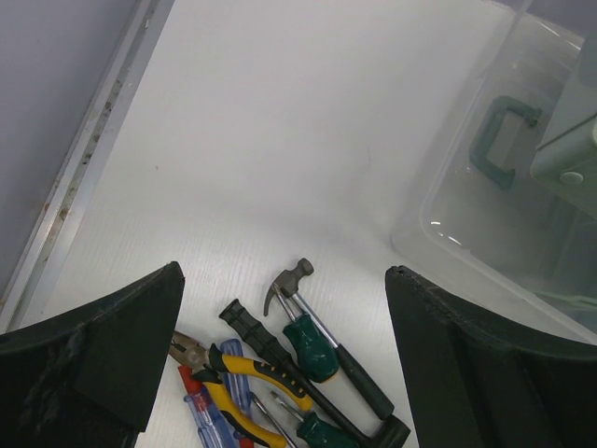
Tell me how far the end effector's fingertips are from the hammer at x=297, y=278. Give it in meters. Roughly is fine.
0.20 m.
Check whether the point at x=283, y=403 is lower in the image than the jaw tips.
Yes.
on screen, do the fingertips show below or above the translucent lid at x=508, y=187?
Below.
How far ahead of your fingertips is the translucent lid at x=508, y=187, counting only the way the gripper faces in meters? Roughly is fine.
0.23 m.
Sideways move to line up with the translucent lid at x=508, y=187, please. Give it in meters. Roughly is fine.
Right 0.25 m.
